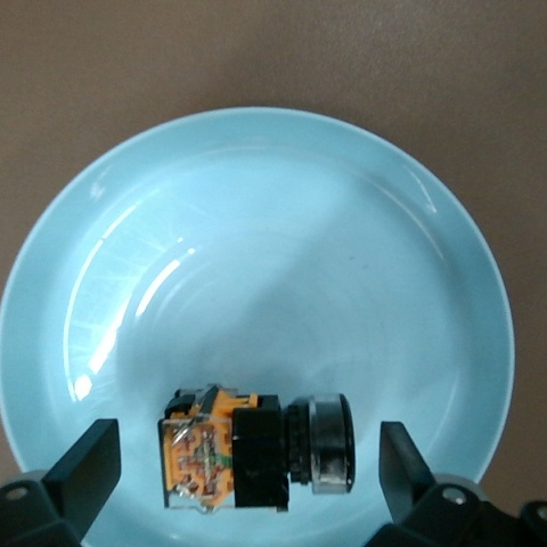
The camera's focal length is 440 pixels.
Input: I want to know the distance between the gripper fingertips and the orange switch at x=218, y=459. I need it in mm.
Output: approx. 16 mm
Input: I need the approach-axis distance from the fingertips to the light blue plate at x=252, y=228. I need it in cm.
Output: approx. 0.9 cm
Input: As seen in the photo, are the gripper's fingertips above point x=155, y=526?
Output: yes
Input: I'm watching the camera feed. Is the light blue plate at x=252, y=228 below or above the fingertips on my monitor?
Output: above
